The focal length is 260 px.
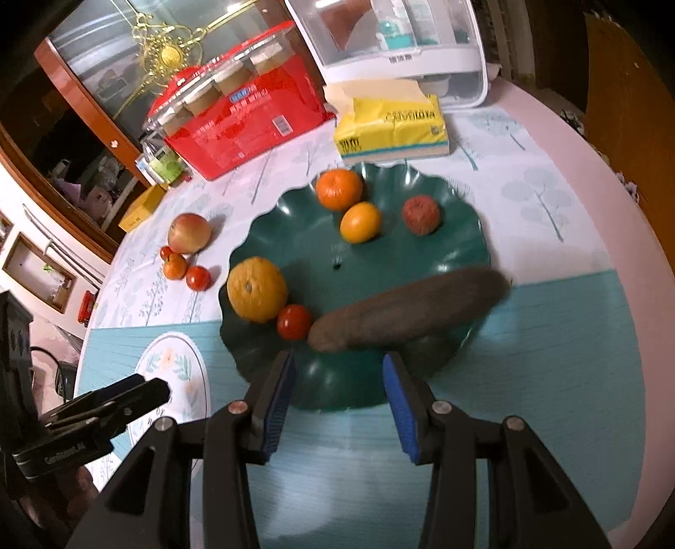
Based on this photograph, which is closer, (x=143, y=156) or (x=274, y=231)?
(x=274, y=231)

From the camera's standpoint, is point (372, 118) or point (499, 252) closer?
point (499, 252)

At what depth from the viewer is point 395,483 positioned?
0.441ft

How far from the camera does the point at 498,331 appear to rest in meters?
0.157

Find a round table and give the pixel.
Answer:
[591, 236]

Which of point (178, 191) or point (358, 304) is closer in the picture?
point (358, 304)

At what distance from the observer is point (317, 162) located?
340 millimetres

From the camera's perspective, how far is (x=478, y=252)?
166 millimetres

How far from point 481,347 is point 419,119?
9.36 inches

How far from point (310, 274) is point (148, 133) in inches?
26.25

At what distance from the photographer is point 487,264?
0.153m

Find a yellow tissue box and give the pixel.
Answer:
(392, 126)

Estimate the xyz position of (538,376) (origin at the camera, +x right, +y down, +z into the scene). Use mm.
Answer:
(138, 59, 131)

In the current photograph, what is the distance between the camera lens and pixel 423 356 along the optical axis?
0.152 m

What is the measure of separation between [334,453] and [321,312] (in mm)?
112

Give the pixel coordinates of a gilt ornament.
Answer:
[167,52]

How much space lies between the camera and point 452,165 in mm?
245

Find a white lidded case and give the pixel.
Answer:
(401,38)

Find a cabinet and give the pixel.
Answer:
[105,85]

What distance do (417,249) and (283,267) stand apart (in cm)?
13.0

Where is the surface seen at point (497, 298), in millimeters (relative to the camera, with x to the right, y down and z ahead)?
(87, 4, 122)

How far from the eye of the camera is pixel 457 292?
0.426 ft
